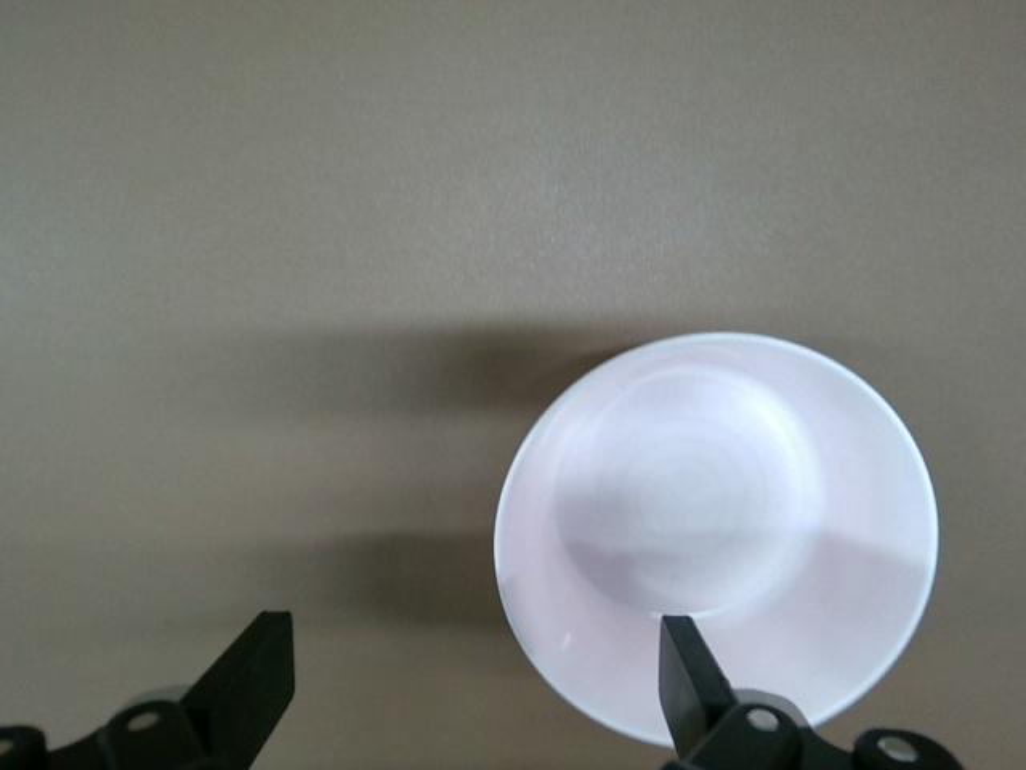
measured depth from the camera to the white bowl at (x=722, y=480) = 0.212 meters.
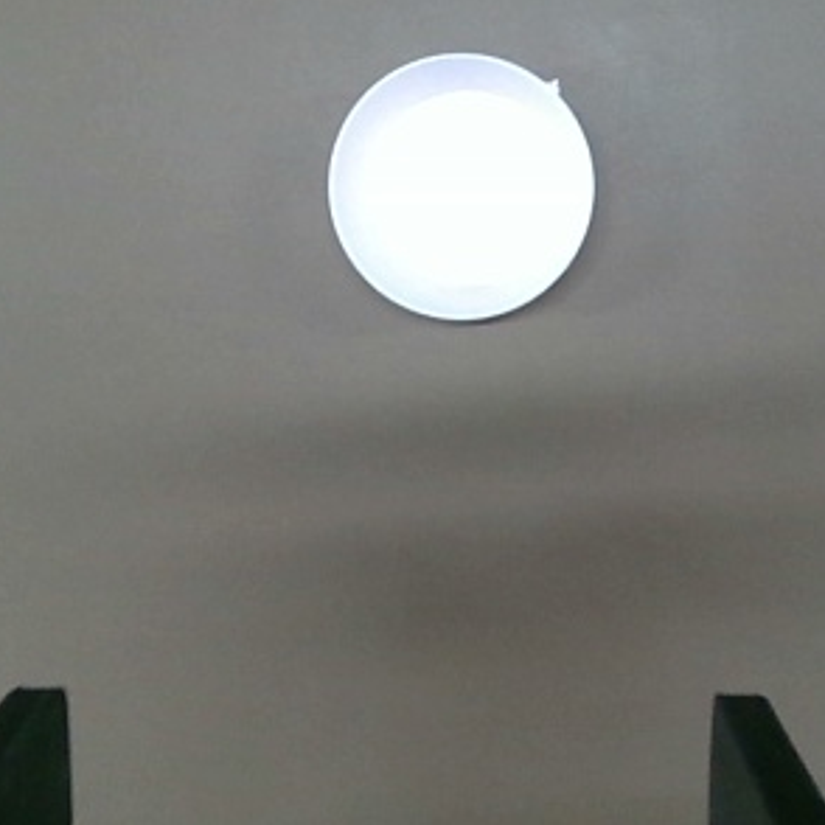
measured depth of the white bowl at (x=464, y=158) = 0.531 meters.
